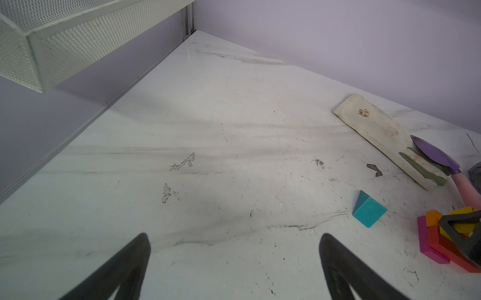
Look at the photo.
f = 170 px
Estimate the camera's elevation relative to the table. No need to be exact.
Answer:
256 millimeters
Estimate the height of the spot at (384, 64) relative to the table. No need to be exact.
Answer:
68 millimeters
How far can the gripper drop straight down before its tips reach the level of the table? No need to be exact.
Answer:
151 millimeters
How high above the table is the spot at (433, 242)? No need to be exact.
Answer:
20 millimeters
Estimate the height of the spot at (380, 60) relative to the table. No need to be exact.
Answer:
73 millimeters
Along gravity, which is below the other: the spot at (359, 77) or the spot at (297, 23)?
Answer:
The spot at (359, 77)
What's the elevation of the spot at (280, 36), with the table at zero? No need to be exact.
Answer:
49 millimeters
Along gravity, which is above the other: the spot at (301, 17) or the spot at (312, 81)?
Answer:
The spot at (301, 17)
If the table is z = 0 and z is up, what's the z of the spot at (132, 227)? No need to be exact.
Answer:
0 millimeters
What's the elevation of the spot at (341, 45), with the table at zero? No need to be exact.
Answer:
75 millimeters
